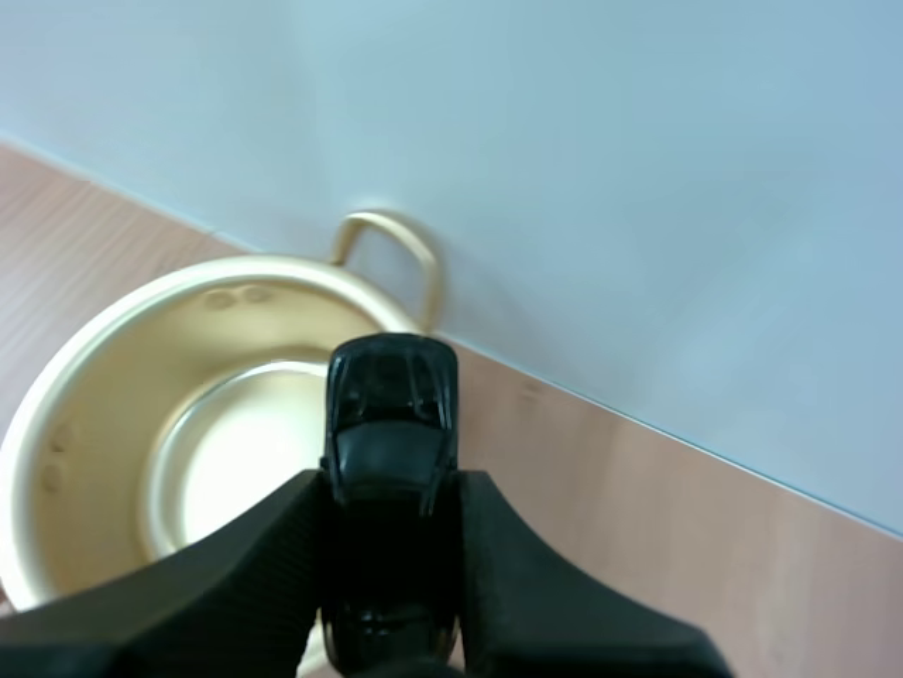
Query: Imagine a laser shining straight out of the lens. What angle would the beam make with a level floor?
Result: about 63°
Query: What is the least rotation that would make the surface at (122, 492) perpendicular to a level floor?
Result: about 10°
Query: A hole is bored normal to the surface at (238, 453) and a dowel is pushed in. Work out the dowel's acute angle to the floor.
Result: about 85°
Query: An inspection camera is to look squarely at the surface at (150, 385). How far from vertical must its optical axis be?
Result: about 84°
